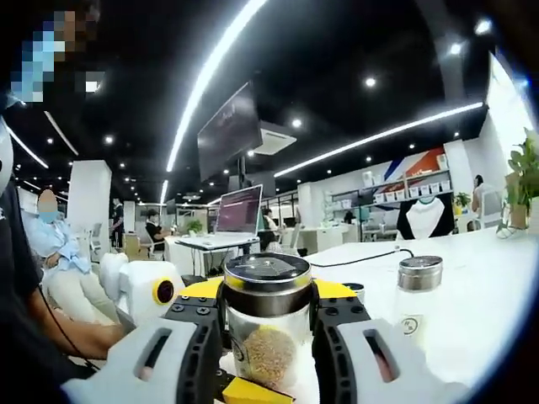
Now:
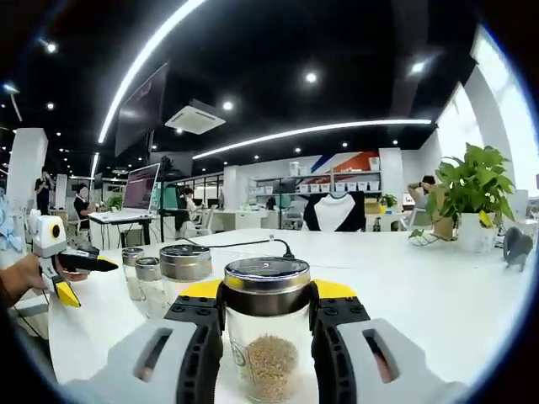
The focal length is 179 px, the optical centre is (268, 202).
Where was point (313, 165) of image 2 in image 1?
[386, 172]
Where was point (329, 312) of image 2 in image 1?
on the gripper
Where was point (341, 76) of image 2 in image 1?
[395, 75]
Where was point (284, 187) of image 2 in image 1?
[362, 199]
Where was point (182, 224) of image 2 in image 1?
[267, 245]
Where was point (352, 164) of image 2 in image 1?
[422, 166]
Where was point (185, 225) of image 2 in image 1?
[271, 245]
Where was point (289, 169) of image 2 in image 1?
[363, 180]
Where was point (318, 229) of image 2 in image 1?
[413, 237]
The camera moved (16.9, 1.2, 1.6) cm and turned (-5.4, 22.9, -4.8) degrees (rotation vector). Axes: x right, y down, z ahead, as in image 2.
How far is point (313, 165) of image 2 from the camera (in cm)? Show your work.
In image 1: (386, 172)
Lens distortion: too large to triangulate
Depth by eye ≈ 474.4 cm
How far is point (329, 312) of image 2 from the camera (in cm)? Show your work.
In image 1: it moves with the camera, so can't triangulate
Depth by eye ≈ 6.7 cm
